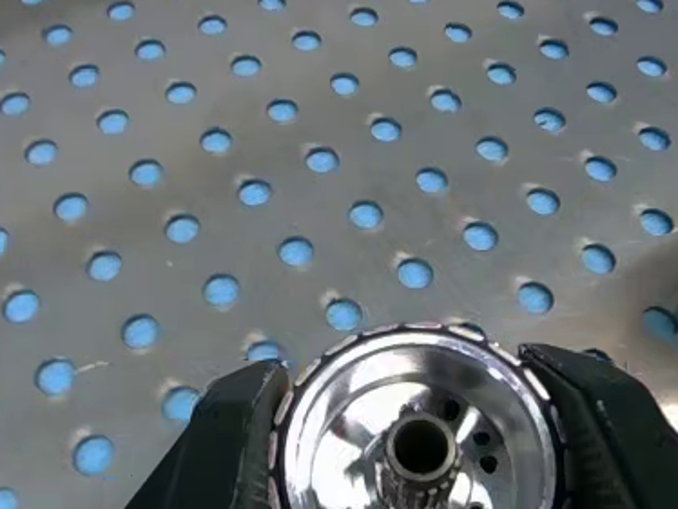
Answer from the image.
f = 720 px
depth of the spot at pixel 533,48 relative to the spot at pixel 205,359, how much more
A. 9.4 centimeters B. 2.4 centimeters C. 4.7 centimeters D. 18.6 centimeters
C
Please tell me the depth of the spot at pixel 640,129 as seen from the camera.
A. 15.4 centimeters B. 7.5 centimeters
A
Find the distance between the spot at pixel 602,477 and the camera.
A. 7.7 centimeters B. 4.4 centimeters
A
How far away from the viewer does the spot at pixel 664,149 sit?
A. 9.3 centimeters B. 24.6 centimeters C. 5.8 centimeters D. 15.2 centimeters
D
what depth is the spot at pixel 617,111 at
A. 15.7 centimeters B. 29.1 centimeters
A
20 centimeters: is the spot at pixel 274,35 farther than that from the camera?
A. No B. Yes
A
